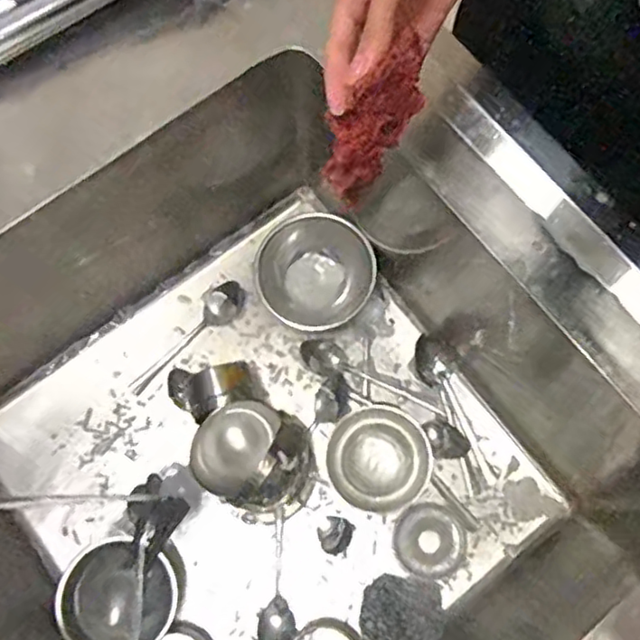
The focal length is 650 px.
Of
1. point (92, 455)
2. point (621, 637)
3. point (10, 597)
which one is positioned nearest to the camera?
point (621, 637)

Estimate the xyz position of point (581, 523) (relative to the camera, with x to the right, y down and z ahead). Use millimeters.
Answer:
(269, 210, 656)

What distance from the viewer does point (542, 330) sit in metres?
0.77

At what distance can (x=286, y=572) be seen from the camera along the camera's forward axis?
2.331 ft

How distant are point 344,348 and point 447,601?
0.30 metres

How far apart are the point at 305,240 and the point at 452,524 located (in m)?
0.36

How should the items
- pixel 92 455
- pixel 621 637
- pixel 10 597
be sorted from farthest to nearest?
pixel 92 455 > pixel 10 597 > pixel 621 637

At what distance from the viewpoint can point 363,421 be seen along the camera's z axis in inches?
28.10

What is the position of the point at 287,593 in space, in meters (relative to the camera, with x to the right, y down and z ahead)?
(-0.035, 0.299, 0.704)

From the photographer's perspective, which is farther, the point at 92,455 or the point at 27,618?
the point at 92,455

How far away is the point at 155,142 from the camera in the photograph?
556 mm

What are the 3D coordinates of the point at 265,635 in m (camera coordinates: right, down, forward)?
(-0.058, 0.338, 0.689)

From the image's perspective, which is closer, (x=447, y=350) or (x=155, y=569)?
(x=155, y=569)

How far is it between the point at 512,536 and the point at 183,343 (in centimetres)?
43.6

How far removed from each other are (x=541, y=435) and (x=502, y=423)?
0.149 feet

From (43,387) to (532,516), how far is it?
1.890ft

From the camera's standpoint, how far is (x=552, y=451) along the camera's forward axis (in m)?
0.74

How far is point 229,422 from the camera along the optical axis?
0.72m

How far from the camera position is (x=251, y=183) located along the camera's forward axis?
0.79 m

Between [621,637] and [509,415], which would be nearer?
[621,637]

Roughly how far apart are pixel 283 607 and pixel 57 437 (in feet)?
1.04

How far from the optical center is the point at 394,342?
767mm

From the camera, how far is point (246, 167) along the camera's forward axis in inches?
29.85
